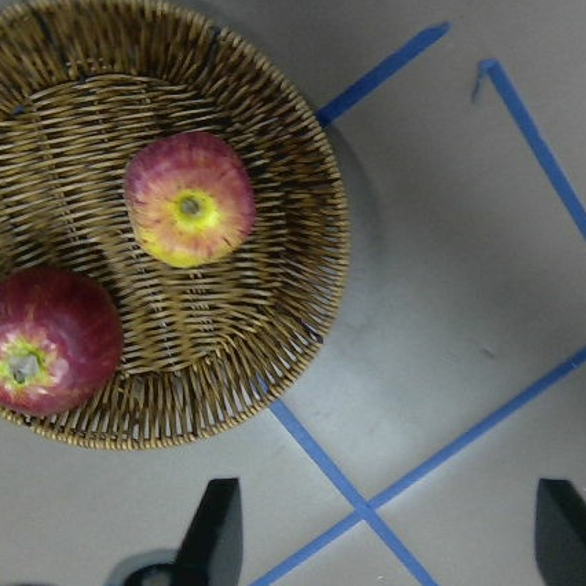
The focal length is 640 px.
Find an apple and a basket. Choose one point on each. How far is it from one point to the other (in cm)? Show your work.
Apple: pixel (47, 337), depth: about 31.9 cm
Basket: pixel (15, 131), depth: about 35.9 cm
Gap in the image plane: about 11.9 cm
Depth gap = 35.9 - 31.9 = 4.0 cm
Straight-line distance = sqrt(gap in the image plane^2 + depth gap^2) = sqrt(11.9^2 + 4.0^2) = 12.6 cm
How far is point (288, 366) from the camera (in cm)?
39.3
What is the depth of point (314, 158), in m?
0.356
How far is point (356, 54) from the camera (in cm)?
37.6
